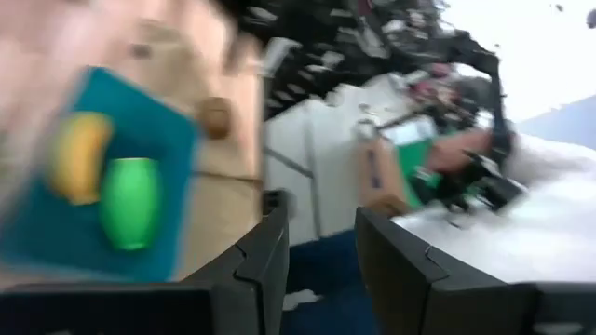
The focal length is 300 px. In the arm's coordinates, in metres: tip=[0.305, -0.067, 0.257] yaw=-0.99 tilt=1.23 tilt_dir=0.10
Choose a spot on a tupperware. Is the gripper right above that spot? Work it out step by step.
Tupperware: pixel (55, 224)
Spot straight below the gripper: (44, 316)
Offset right in the picture ≈ -0.024 m (as if seen from straight overhead; perspective puts the point's pixel right of the landing spot)
Offset up in the picture ≈ 0.073 m
Picture right, in the arm's axes = (cos(yaw), sin(yaw)) = (cos(-0.99), sin(-0.99)) = (0.549, -0.836)
Picture up, in the arm's axes = (-sin(yaw), cos(yaw)) = (0.836, 0.549)
Move = offset right · picture right + offset up · picture up = -0.024 · (0.549, -0.836) + 0.073 · (0.836, 0.549) = (0.048, 0.060) m
New position = tip + move = (0.305, -0.067) + (0.048, 0.060) = (0.353, -0.007) m
Distance to move = √(0.048² + 0.060²) = 0.077 m
Lined up (within 0.02 m)? 0.077 ≥ 0.02, so no
